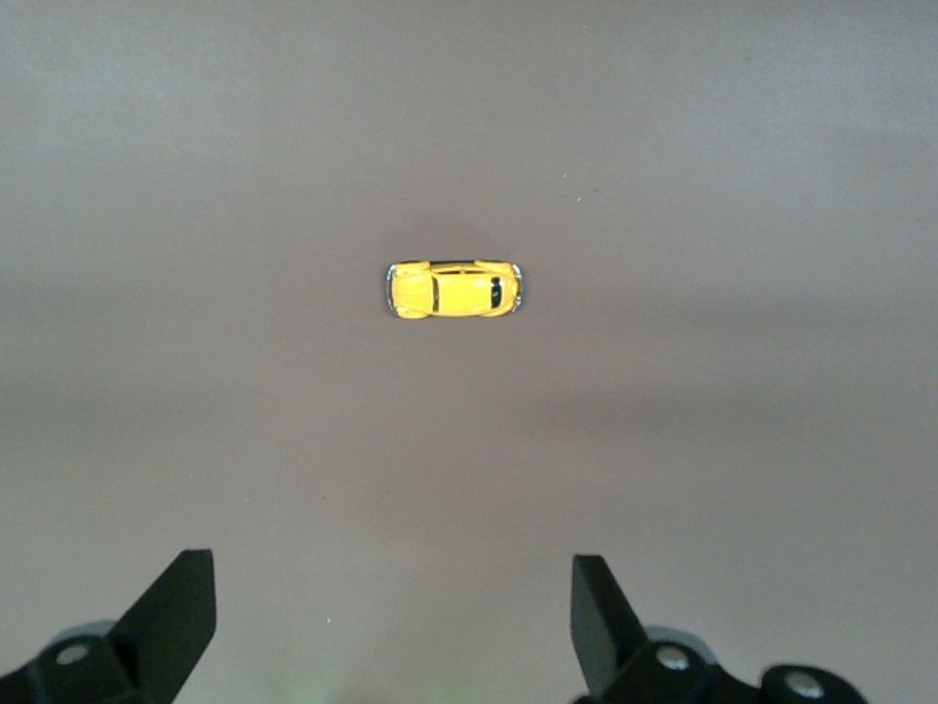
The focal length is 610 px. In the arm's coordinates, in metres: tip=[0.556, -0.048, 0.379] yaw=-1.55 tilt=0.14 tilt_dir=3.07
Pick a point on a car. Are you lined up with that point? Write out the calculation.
Car: at (457, 287)
Spot straight below the gripper: (426, 310)
Error right in the picture ≈ 0.025 m
Error up in the picture ≈ 0.020 m
Picture right, in the arm's axes = (cos(yaw), sin(yaw)) = (cos(-1.55), sin(-1.55)) = (0.021, -1.000)
Picture up, in the arm's axes = (-sin(yaw), cos(yaw)) = (1.000, 0.021)
Move = error right × picture right + error up × picture up = 0.025 × (0.021, -1.000) + 0.020 × (1.000, 0.021) = (0.021, -0.025) m
Goal = tip + move = (0.556, -0.048) + (0.021, -0.025) = (0.577, -0.073) m
Length of the move = √(0.021² + (-0.025)²) = 0.033 m
Lined up (within 0.02 m)? 0.033 ≥ 0.02, so no
